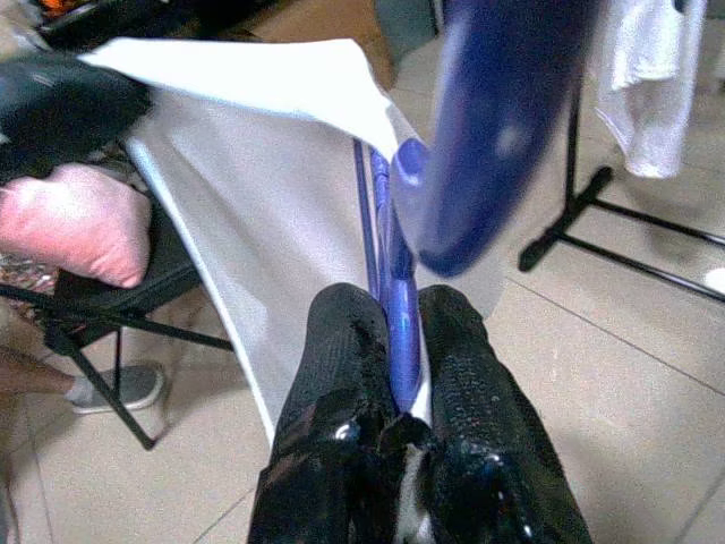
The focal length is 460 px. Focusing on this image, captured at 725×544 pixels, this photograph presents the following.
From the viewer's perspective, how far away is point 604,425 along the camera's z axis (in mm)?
773

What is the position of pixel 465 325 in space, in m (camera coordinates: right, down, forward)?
(0.018, 0.011, 0.078)

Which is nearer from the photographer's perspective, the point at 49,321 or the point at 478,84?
the point at 478,84

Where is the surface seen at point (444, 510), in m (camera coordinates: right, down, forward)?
(0.011, 0.032, 0.059)

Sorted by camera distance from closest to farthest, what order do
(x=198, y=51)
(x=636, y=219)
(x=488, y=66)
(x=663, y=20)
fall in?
(x=488, y=66) → (x=198, y=51) → (x=663, y=20) → (x=636, y=219)

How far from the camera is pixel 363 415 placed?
0.059m

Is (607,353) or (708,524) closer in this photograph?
(708,524)

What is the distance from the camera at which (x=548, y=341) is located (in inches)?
35.16

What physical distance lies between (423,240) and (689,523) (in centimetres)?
83.8

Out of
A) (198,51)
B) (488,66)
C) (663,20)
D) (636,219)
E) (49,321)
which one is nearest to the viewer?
(488,66)

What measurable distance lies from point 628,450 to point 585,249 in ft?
1.419

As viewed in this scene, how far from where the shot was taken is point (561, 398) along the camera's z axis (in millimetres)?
822

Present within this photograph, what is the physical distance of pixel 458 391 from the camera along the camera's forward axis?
0.064 m

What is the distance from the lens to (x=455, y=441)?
5.9 cm

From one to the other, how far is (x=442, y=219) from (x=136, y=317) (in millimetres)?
911

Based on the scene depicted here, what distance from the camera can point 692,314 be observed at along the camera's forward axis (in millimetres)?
848

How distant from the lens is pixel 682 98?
62.0 cm

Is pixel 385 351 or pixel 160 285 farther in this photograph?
pixel 160 285

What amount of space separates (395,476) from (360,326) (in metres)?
0.023

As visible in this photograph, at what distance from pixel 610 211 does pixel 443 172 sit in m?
1.160

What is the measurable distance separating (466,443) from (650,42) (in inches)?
28.88

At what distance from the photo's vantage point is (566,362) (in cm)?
85.8

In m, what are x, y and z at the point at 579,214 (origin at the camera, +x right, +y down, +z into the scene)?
(0.511, -0.116, 1.065)
